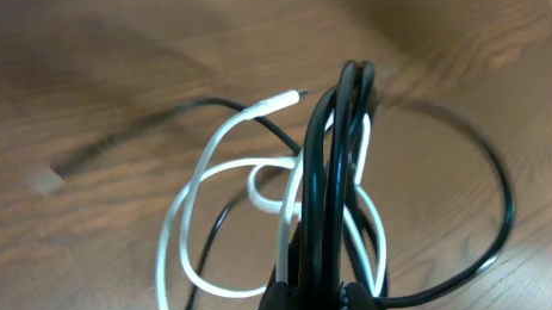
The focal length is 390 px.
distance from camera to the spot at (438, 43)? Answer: Around 504 millimetres.
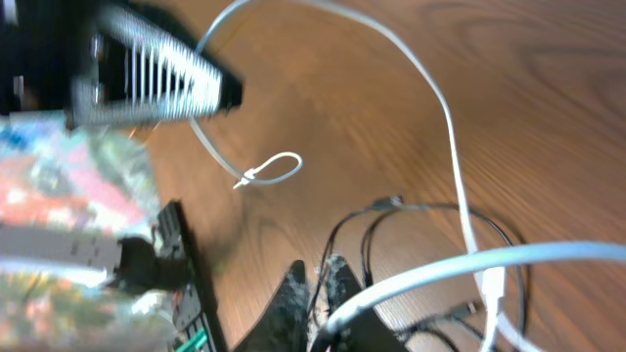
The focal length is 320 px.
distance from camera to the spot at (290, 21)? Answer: Around 777 millimetres.
